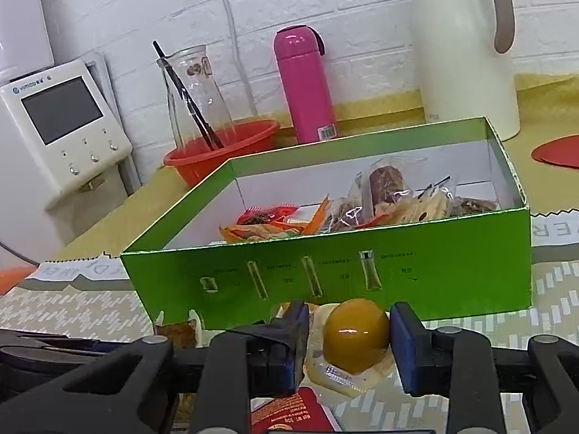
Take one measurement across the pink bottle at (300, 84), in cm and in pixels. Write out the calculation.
Physical size ≈ 6.1 cm
Edge pixels: (283, 89), (326, 79)
Apparent size = √((326 − 283)² + (89 − 79)²) = 44 px
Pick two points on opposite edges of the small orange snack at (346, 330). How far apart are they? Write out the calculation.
Physical size ≈ 2.0 cm
Edge pixels: (326, 320), (385, 350)
Apparent size = √((385 − 326)² + (350 − 320)²) = 66 px
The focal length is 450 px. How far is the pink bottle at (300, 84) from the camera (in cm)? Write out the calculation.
Depth = focal length × physical size / apparent size = 450 × 6.1 / 44 = 62.4 cm
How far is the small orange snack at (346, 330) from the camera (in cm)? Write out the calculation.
Depth = focal length × physical size / apparent size = 450 × 2.0 / 66 = 13.6 cm
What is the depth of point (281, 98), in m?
0.71
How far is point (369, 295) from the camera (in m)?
0.26
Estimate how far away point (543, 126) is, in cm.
55.7
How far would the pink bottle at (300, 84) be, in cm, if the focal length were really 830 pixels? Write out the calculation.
Depth = focal length × physical size / apparent size = 830 × 6.1 / 44 = 115.1 cm
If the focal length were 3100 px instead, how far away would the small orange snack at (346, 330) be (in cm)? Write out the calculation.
Depth = focal length × physical size / apparent size = 3100 × 2.0 / 66 = 93.9 cm
